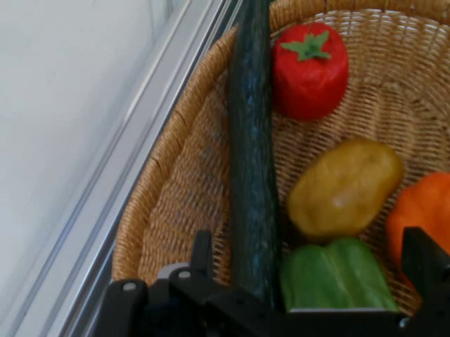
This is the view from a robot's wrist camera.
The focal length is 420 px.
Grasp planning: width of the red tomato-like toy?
About 0.058 metres across.

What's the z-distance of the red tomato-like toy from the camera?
Estimated at 0.334 metres.

